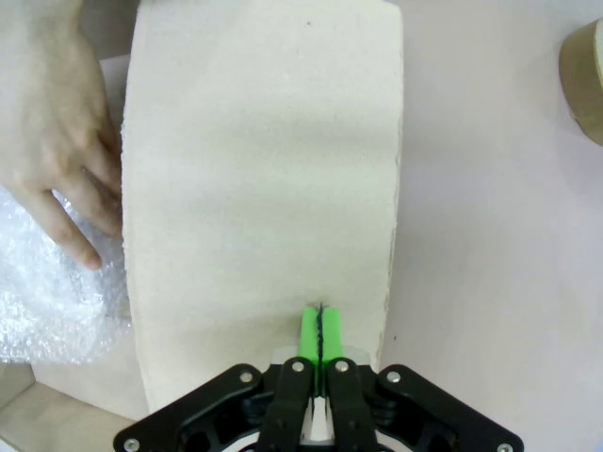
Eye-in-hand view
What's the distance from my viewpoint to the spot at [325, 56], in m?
0.123 metres.
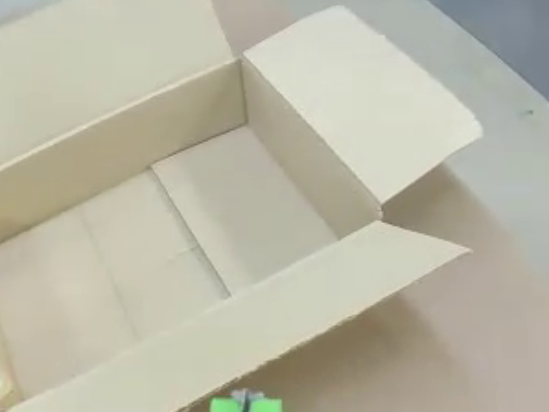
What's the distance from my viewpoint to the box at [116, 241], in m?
0.667 metres.
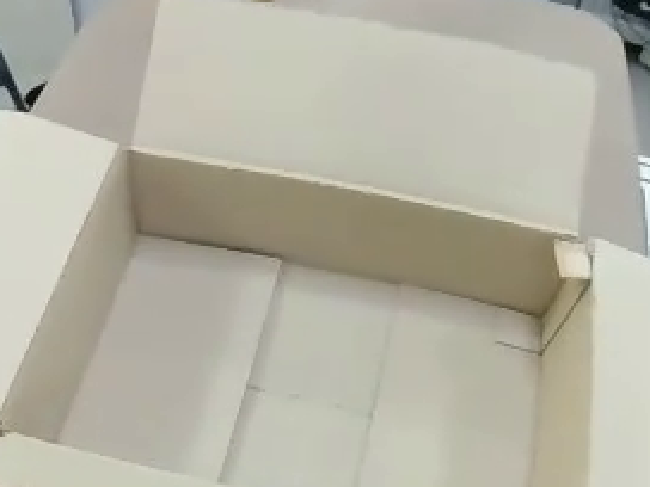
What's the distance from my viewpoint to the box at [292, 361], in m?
0.654 metres.
